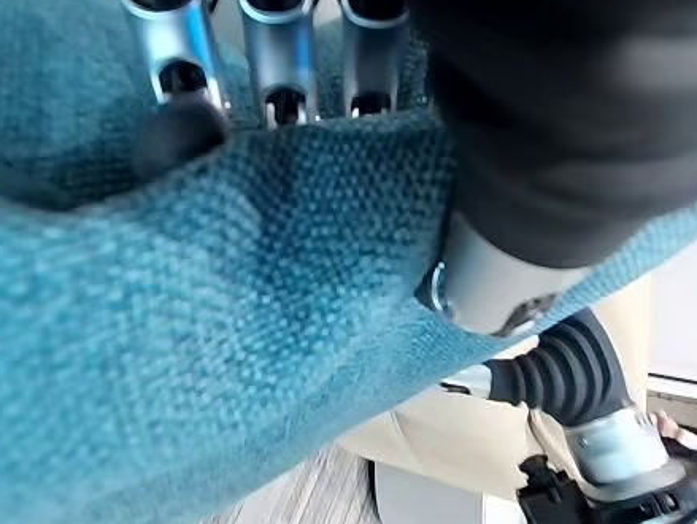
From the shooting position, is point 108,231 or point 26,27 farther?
point 26,27

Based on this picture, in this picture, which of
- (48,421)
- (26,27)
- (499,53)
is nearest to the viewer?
(499,53)

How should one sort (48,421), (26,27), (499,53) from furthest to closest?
(26,27)
(48,421)
(499,53)

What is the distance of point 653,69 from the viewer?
1.93 inches

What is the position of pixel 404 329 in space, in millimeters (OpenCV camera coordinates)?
(14, 17, 122)

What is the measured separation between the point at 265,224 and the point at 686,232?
4.74 inches

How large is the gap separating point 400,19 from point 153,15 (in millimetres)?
51

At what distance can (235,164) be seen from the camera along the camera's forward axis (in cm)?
8.6

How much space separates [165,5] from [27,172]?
1.65 inches

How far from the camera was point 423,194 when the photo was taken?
89 millimetres

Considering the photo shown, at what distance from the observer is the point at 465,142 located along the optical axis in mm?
70

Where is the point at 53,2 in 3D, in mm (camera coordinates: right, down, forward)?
(-71, -63, 120)

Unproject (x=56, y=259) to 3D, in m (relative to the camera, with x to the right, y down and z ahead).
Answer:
(-0.044, 0.000, 0.075)

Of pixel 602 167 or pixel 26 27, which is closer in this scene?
pixel 602 167

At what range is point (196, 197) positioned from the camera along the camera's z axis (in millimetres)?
83

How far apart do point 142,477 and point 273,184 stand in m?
0.060

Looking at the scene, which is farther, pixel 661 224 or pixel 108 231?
pixel 661 224

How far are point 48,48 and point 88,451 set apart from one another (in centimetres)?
9.0

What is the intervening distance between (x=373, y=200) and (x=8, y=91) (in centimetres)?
8.2

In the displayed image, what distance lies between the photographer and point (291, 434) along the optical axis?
122 millimetres

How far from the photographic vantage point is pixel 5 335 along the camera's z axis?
7.2cm

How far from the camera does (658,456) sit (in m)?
0.358

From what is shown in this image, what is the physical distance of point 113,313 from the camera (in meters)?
0.080
